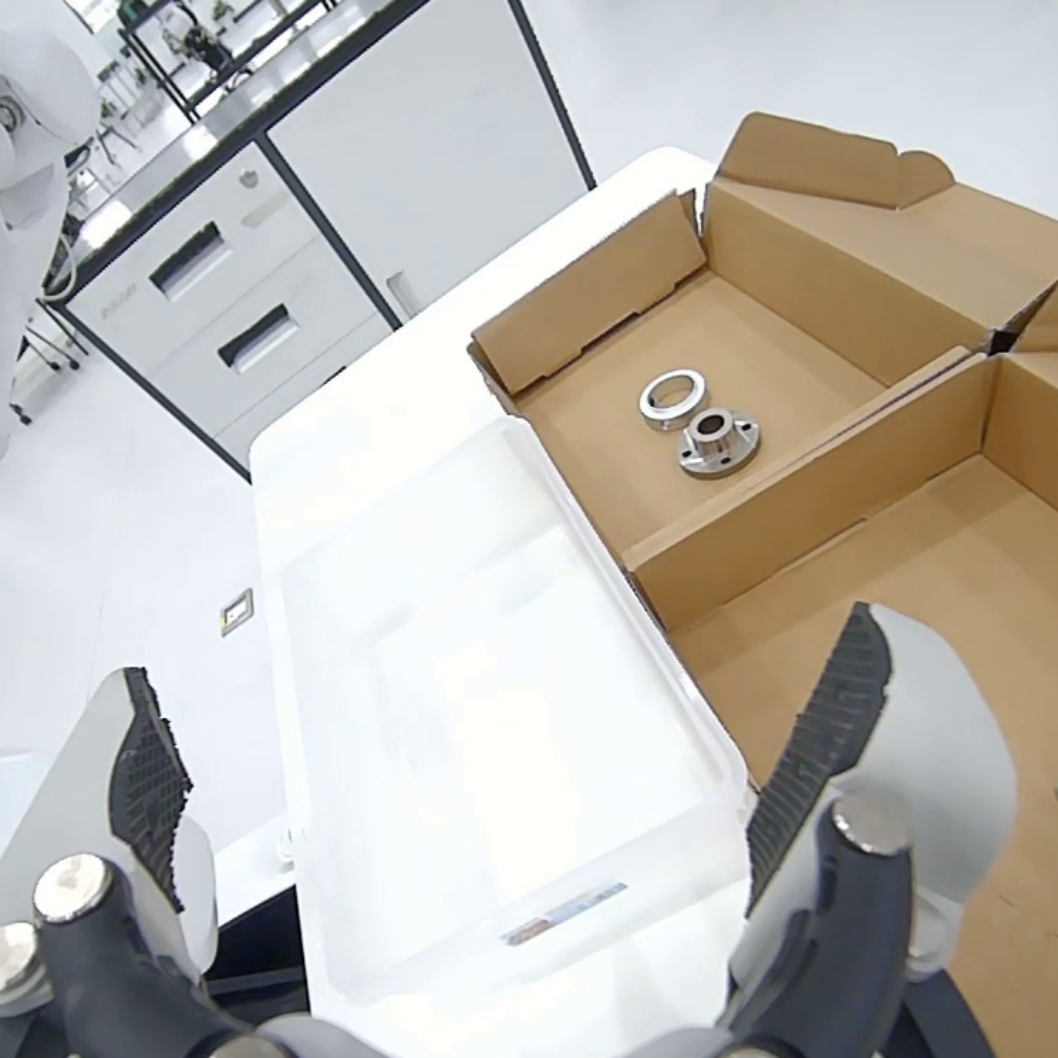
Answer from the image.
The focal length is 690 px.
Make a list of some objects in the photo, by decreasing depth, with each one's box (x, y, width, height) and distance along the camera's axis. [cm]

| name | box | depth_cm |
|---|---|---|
| silver metal ring | [638, 368, 70, 64] | 51.5 |
| translucent plastic tray | [282, 418, 466, 586] | 41.4 |

